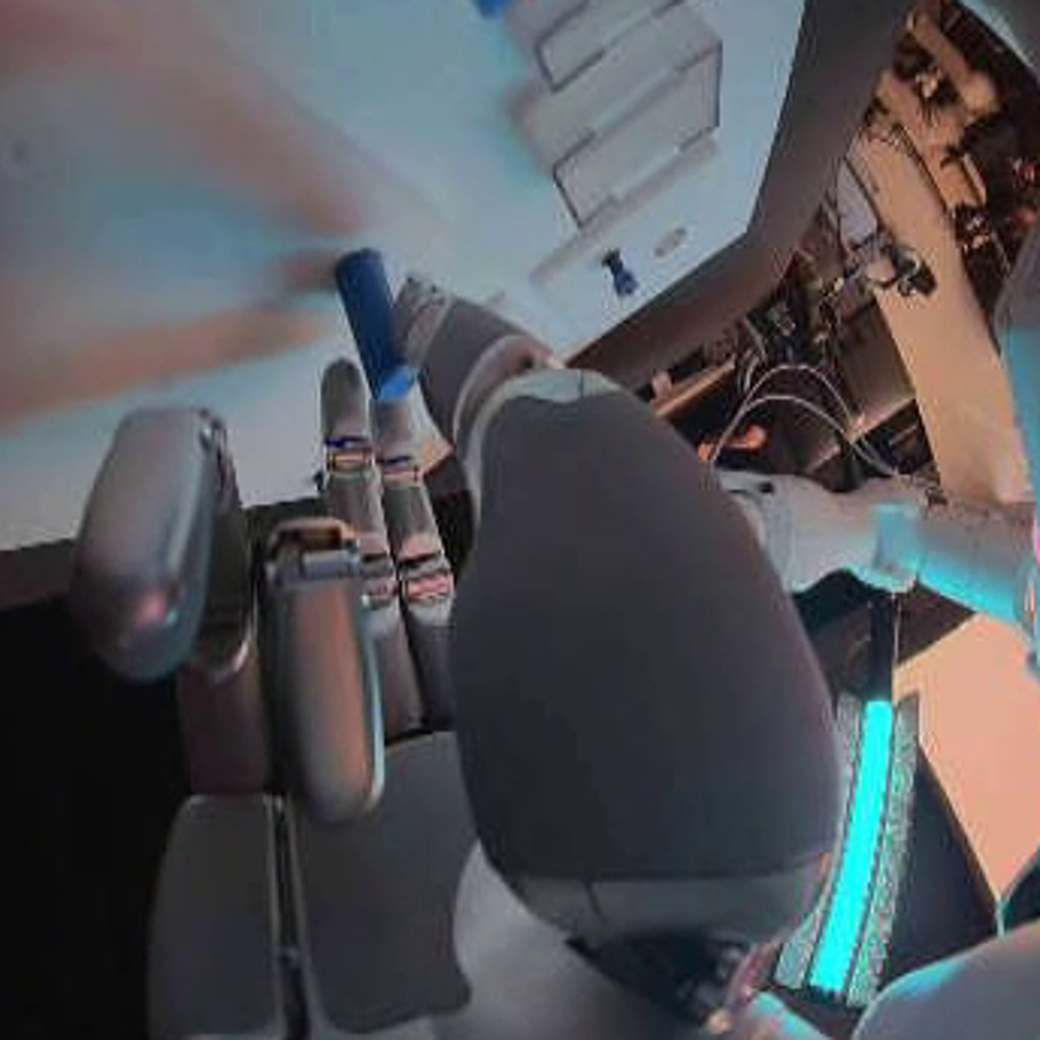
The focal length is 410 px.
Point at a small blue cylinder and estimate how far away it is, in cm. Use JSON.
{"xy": [361, 279], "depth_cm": 12.2}
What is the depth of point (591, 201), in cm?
13.9
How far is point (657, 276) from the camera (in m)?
0.28
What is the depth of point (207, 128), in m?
0.07
